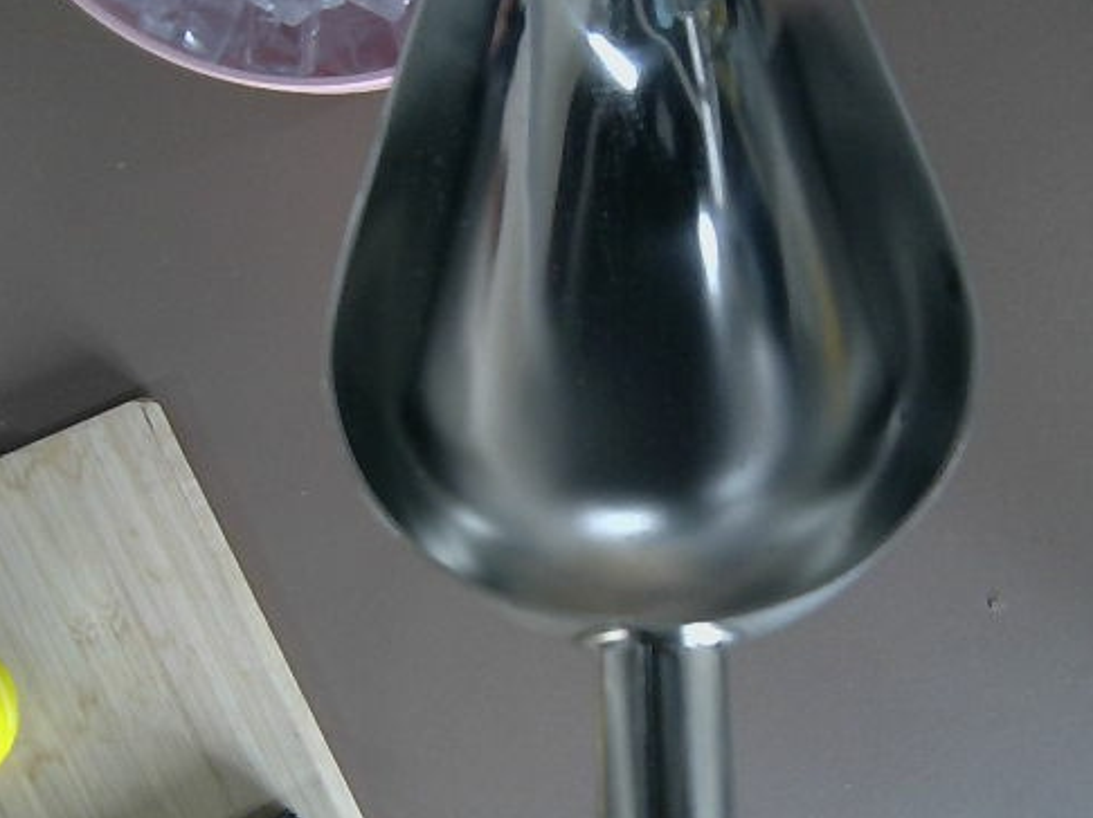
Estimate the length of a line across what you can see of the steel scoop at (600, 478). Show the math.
Real size ≈ 6.8 cm
Endpoints: (367, 478), (936, 478)
Size in pixels = 936 - 367 = 569 px
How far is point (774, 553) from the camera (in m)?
0.113
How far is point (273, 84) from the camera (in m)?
0.315
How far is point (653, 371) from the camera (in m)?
0.109
